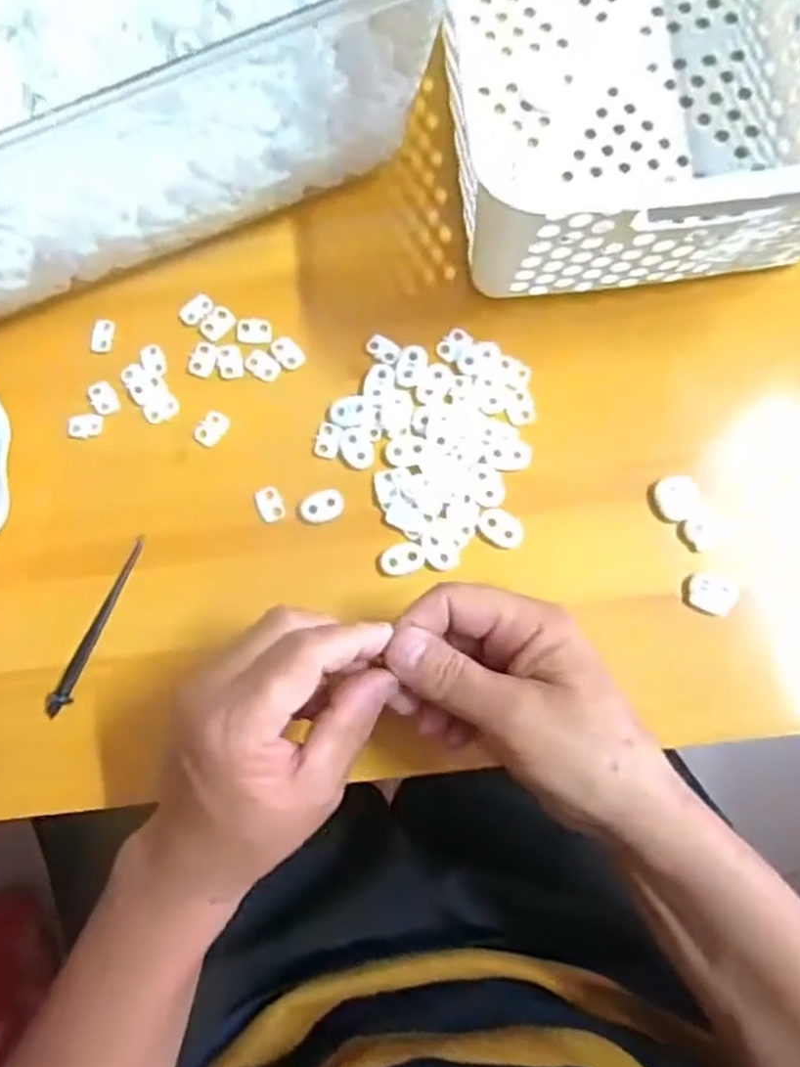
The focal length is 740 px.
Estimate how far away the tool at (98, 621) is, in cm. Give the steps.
Edges: (144, 541), (46, 716)
True size parallel to the image plane: about 10.6 cm
Size in pixels = sqrt((144 - 46)^2 + (716 - 541)^2) = 201 px
Depth = focal length * true size / size in pixels = 740 * 10.6 / 201 = 39.0 cm
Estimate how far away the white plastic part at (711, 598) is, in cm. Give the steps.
Edges: (682, 595), (741, 595)
True size parallel to the image plane: about 2.9 cm
Size in pixels = 741 - 682 = 59 px
Depth = focal length * true size / size in pixels = 740 * 2.9 / 59 = 36.4 cm
